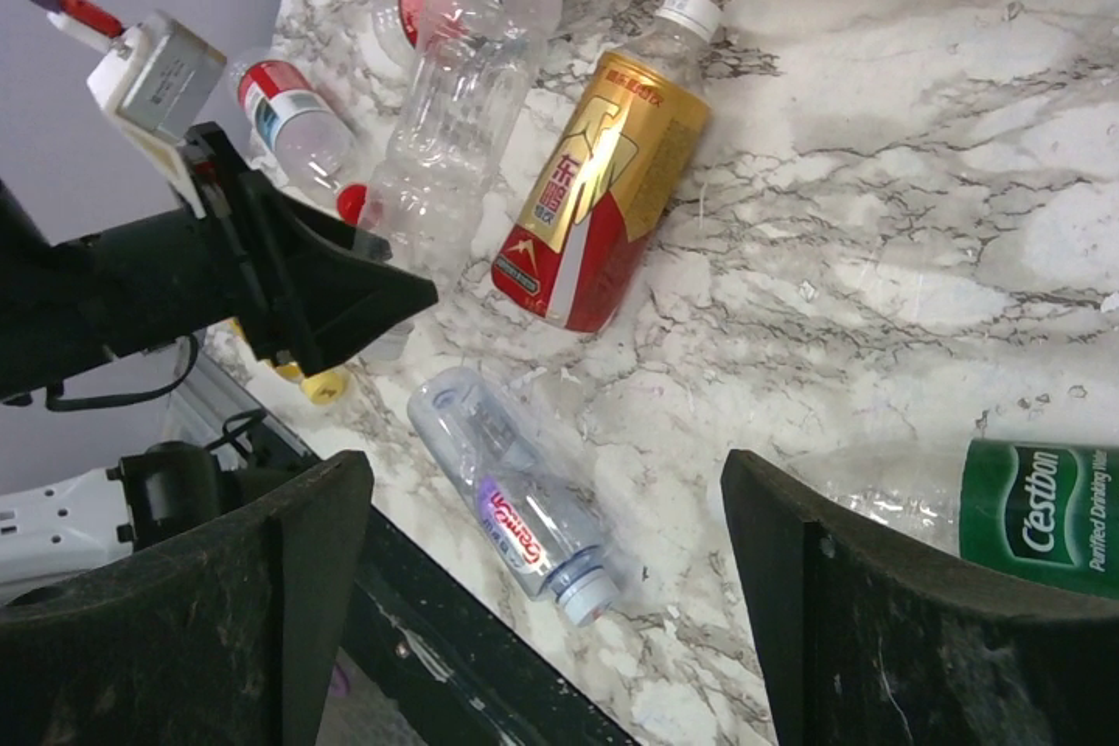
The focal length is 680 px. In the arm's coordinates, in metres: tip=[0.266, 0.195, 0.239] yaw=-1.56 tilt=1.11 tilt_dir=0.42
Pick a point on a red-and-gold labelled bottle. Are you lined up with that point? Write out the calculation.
Red-and-gold labelled bottle: at (580, 237)
Where the gripper would land if lowered vertically: (845, 444)
Gap right in the picture ≈ -0.110 m
Gap up in the picture ≈ 0.108 m
Picture right, in the arm's axes = (cos(yaw), sin(yaw)) = (cos(-1.56), sin(-1.56)) = (0.011, -1.000)
Picture up, in the arm's axes = (-sin(yaw), cos(yaw)) = (1.000, 0.011)
Move = gap right × picture right + gap up × picture up = -0.110 × (0.011, -1.000) + 0.108 × (1.000, 0.011) = (0.107, 0.111) m
Target = tip + move = (0.266, 0.195) + (0.107, 0.111) = (0.373, 0.306) m
Length of the move = √(0.107² + 0.111²) = 0.154 m
Lined up (within 0.02 m)? 0.154 ≥ 0.02, so no
